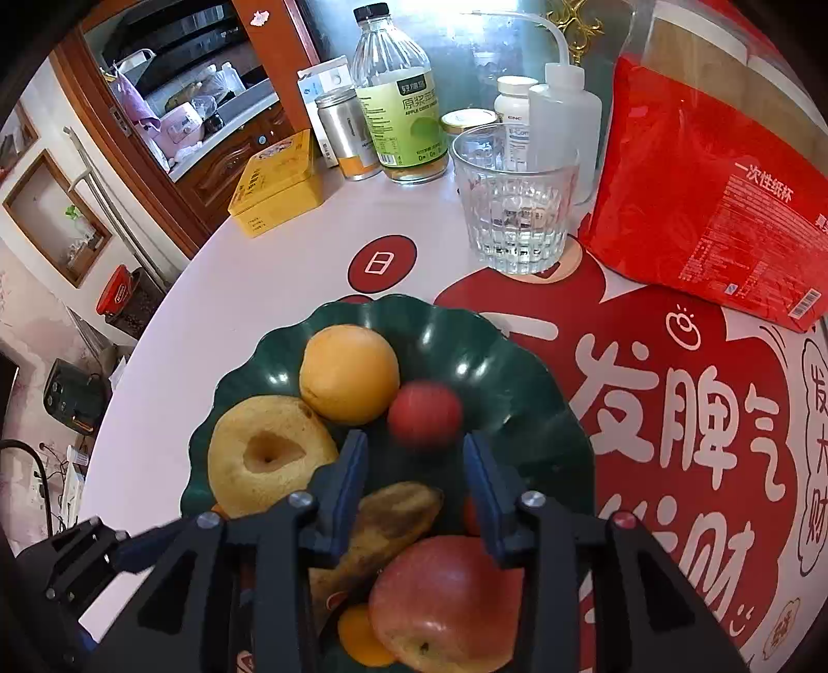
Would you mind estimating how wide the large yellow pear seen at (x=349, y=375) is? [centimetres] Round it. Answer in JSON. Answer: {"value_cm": 5}
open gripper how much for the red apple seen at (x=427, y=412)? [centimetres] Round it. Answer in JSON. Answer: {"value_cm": 4}
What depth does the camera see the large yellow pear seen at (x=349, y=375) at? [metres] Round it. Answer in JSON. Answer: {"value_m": 0.15}
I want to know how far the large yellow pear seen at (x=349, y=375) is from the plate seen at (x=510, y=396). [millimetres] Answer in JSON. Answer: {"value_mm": 80}
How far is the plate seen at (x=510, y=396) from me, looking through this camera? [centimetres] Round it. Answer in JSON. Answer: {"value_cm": 15}
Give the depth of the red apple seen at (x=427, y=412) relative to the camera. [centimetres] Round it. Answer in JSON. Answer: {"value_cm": 15}
